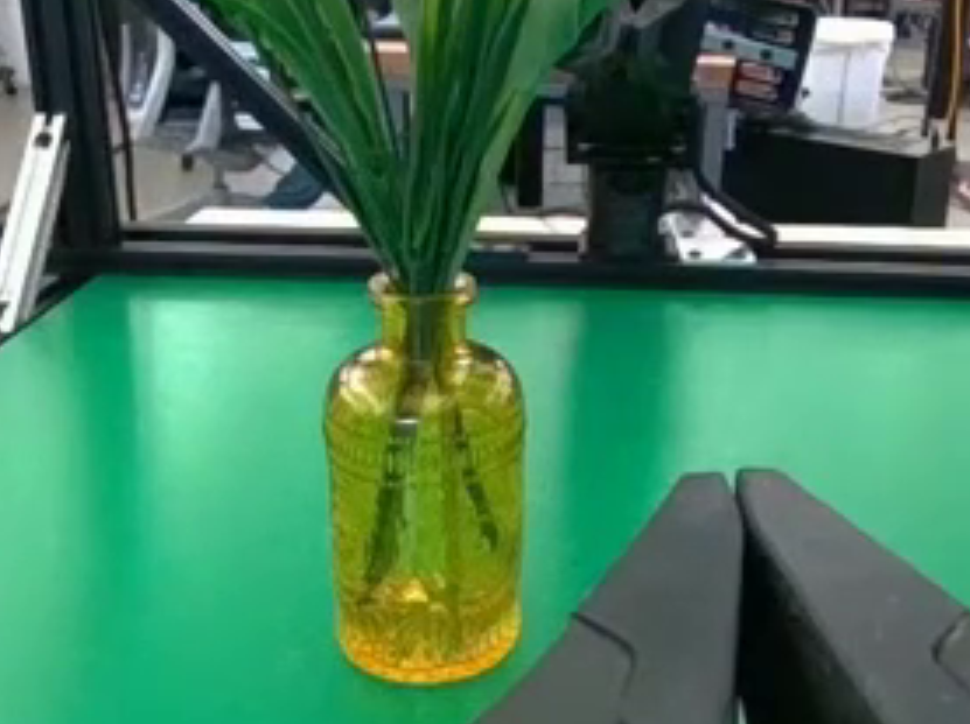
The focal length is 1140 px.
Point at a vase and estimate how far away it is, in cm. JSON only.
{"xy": [421, 400], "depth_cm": 33.4}
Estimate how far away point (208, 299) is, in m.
0.76
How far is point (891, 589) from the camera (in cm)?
7.9
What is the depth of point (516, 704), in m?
0.06
